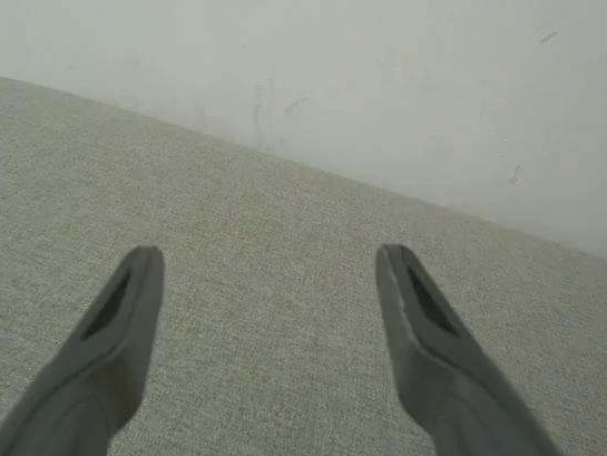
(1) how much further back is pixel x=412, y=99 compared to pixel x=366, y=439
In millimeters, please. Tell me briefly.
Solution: That's about 303 millimeters.
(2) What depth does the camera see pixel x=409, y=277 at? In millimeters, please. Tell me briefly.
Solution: Its depth is about 99 millimeters.
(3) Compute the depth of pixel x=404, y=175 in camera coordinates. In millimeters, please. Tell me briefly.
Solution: Roughly 567 millimeters.
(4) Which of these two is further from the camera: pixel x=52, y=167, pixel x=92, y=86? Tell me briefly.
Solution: Pixel x=92, y=86, it's more distant.
